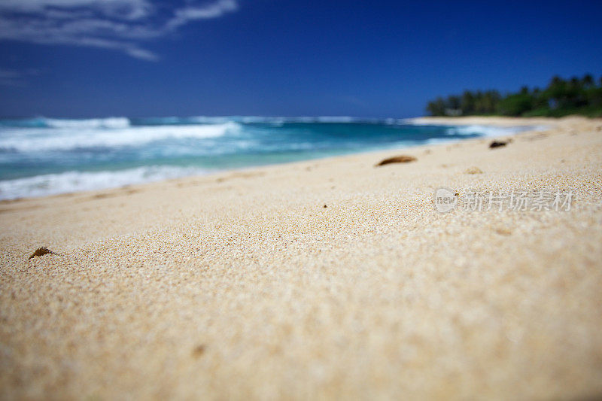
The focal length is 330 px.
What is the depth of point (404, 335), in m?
0.178
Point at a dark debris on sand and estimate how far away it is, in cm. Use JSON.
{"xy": [397, 159], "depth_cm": 56.2}
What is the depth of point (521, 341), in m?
0.171
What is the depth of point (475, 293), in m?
0.187
